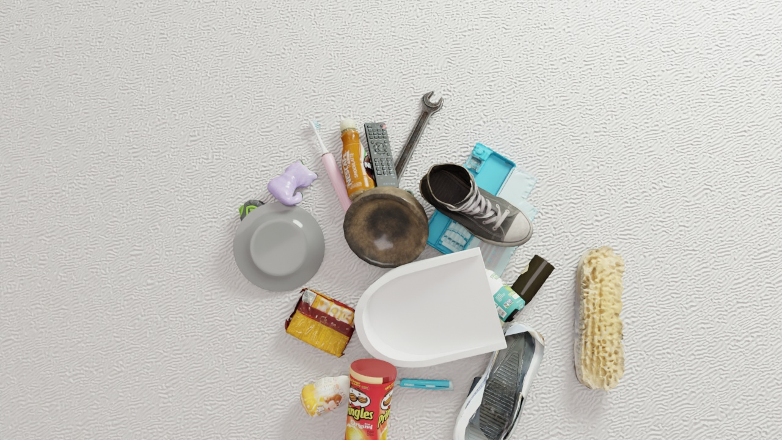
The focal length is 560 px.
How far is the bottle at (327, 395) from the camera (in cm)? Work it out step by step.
Edge pixels: (301, 403), (349, 384)
Physical span parallel to the image plane ≈ 9.8 cm
Span in pixels = √((349 - 301)² + (403 - 384)²) = 52 px
Depth = focal length · physical span / span in pixels = 560 · 9.8 / 52 = 105.5 cm
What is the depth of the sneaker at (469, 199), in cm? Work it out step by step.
Edge pixels: (428, 170), (524, 243)
Physical span parallel to the image plane ≈ 22.3 cm
Span in pixels = √((524 - 428)² + (243 - 170)²) = 121 px
Depth = focal length · physical span / span in pixels = 560 · 22.3 / 121 = 103.2 cm
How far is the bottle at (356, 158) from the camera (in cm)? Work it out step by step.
Edge pixels: (340, 122), (363, 192)
Physical span parallel to the image plane ≈ 14.6 cm
Span in pixels = √((363 - 340)² + (192 - 122)²) = 74 px
Depth = focal length · physical span / span in pixels = 560 · 14.6 / 74 = 110.5 cm
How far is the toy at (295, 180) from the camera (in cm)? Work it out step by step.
Edge pixels: (306, 166), (277, 200)
Physical span parallel to the image plane ≈ 8.8 cm
Span in pixels = √((306 - 277)² + (200 - 166)²) = 45 px
Depth = focal length · physical span / span in pixels = 560 · 8.8 / 45 = 109.5 cm
